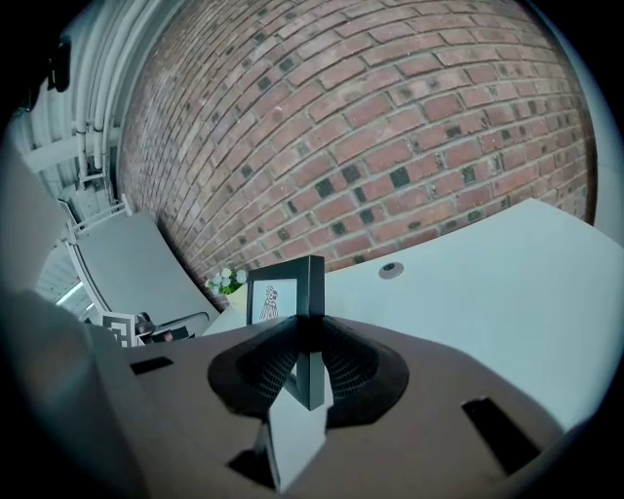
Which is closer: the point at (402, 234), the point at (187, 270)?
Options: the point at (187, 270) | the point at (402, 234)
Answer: the point at (402, 234)
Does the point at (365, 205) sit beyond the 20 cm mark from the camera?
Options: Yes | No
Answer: Yes
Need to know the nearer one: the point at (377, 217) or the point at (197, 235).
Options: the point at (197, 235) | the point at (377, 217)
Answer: the point at (377, 217)
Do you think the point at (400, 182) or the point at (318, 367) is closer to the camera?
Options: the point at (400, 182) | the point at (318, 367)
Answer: the point at (318, 367)
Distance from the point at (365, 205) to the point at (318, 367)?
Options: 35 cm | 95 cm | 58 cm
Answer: 35 cm
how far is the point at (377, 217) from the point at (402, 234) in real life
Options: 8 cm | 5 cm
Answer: 8 cm
